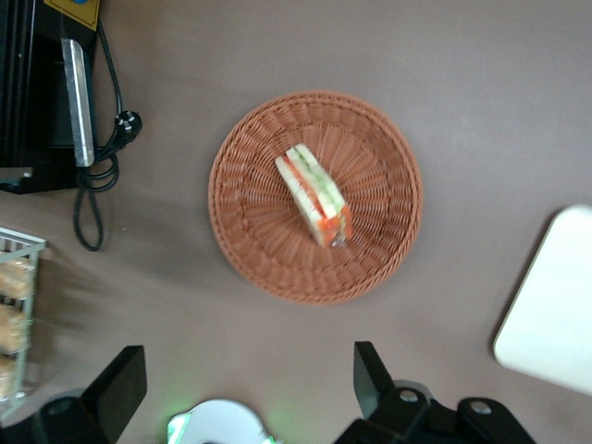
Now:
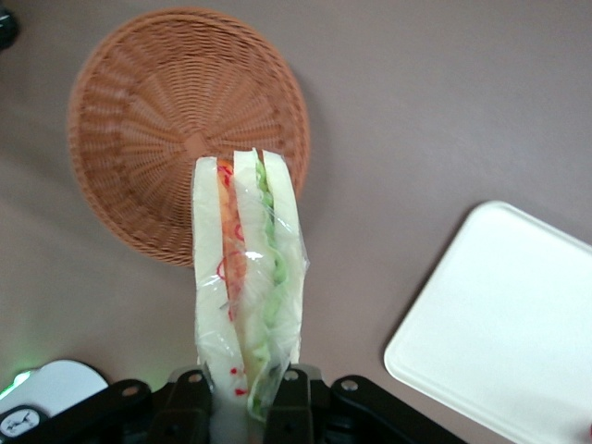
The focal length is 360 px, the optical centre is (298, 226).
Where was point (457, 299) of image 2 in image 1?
[550, 290]
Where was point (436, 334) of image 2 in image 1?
[536, 322]
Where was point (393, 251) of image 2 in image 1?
[491, 259]
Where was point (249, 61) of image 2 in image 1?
[354, 124]
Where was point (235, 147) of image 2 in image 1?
[350, 197]
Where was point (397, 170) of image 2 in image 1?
[486, 193]
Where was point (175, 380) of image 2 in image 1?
on the gripper
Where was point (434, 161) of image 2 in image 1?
[516, 181]
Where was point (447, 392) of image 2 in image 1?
[552, 369]
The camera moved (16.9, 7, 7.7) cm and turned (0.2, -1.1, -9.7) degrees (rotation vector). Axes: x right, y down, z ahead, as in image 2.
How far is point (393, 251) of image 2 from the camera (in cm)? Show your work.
Same point in image 1: (491, 259)
Lens distortion: small
With the camera's turn undone = (491, 259) rotated by (-0.2, 1.1, 9.7) degrees = (491, 294)
Parallax in x = 491 - 393 = 98 px
Pixels from centre = 491 - 298 = 193 px
Depth = (focal length * move right - pixels from centre * move ahead) / parallax = (360 * 16.9 - 193 * 7.7) / 98 = (6084 - 1486.1) / 98 = 4597.9 / 98 = 46.9 cm
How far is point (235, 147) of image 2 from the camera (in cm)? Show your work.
Same point in image 1: (350, 197)
Lens distortion: small
With the camera's turn undone = (350, 197) rotated by (-0.2, 1.1, 9.7) degrees = (361, 208)
Parallax in x = 361 - 235 = 126 px
Pixels from centre = 361 - 298 = 63 px
Depth = (focal length * move right - pixels from centre * move ahead) / parallax = (360 * 16.9 - 63 * 7.7) / 126 = (6084 - 485.1) / 126 = 5598.9 / 126 = 44.4 cm
